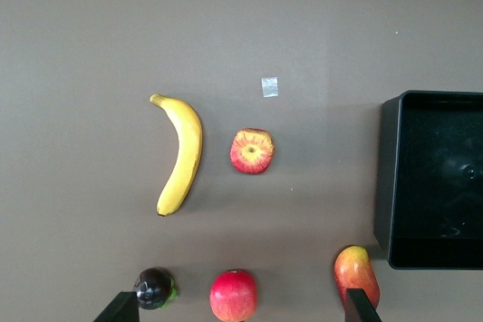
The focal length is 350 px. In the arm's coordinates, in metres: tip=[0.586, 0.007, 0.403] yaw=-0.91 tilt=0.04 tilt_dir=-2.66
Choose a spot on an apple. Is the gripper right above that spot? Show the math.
Apple: at (252, 145)
Going straight down, the gripper lands at: (262, 172)
Gap right in the image ≈ -0.012 m
Gap up in the image ≈ 0.048 m
Image right, in the arm's axes = (cos(yaw), sin(yaw)) = (cos(-0.91), sin(-0.91)) = (0.614, -0.790)
Image up, in the arm's axes = (-sin(yaw), cos(yaw)) = (0.790, 0.614)
Move = gap right × image right + gap up × image up = -0.012 × (0.614, -0.790) + 0.048 × (0.790, 0.614) = (0.031, 0.039) m
New position = tip + move = (0.586, 0.007) + (0.031, 0.039) = (0.617, 0.046) m
Length of the move = √(0.031² + 0.039²) = 0.050 m
Lined up (within 0.02 m)? 0.050 ≥ 0.02, so no
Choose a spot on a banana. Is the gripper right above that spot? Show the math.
Banana: at (184, 118)
Going straight down, the gripper lands at: (262, 172)
Gap right in the image ≈ -0.116 m
Gap up in the image ≈ 0.089 m
Image right, in the arm's axes = (cos(yaw), sin(yaw)) = (cos(-0.91), sin(-0.91)) = (0.614, -0.790)
Image up, in the arm's axes = (-sin(yaw), cos(yaw)) = (0.790, 0.614)
Move = gap right × image right + gap up × image up = -0.116 × (0.614, -0.790) + 0.089 × (0.790, 0.614) = (-0.001, 0.146) m
New position = tip + move = (0.586, 0.007) + (-0.001, 0.146) = (0.585, 0.153) m
Length of the move = √((-0.001)² + 0.146²) = 0.146 m
Lined up (within 0.02 m)? 0.146 ≥ 0.02, so no
